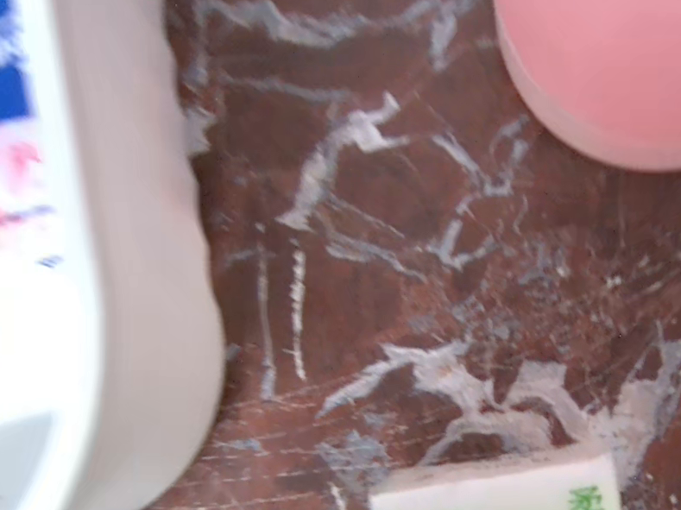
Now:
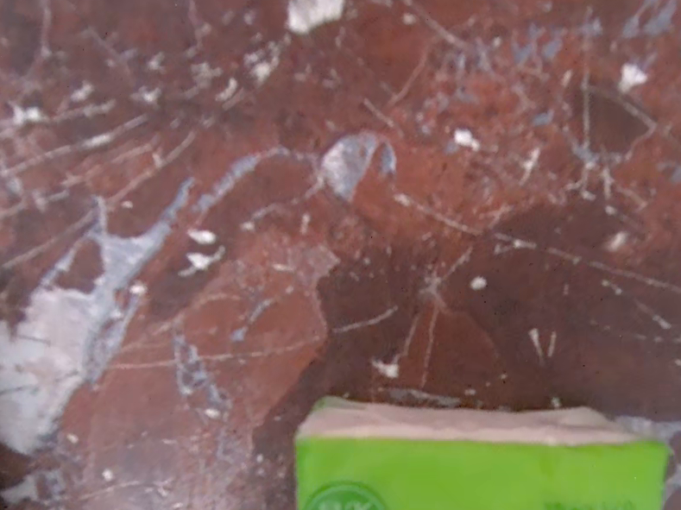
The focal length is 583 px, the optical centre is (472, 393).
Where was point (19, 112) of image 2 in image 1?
[609, 281]
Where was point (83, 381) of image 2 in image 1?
[654, 437]
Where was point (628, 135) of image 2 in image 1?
out of view
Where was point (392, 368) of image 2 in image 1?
out of view
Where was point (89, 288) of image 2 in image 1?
[654, 377]
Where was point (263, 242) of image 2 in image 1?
out of view
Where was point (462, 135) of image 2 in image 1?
out of view
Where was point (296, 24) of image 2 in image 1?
out of view
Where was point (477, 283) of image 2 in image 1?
out of view
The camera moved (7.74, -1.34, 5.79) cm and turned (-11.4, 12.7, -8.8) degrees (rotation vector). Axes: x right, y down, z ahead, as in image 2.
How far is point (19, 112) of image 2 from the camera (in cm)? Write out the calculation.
Match in image 1: (609, 281)
Lens distortion: small, but non-square pixels can throw off triangulation
Depth by eye ≈ 8.8 cm
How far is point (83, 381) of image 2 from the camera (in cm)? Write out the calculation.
Match in image 1: (654, 437)
Lens distortion: small
Corrected for the turn = (654, 437) rotated by (11.4, -12.7, 8.8) degrees = (520, 338)
Shift in x = 520 - 83 = 437 px
Pixels from centre = 520 - 472 = 48 px
Depth = (focal length × move right - pixels from centre × move ahead) / shift = (583 × 7.74 - 48 × 5.79) / 437 = (4512.42 - 277.92) / 437 = 4234.5 / 437 = 9.7 cm
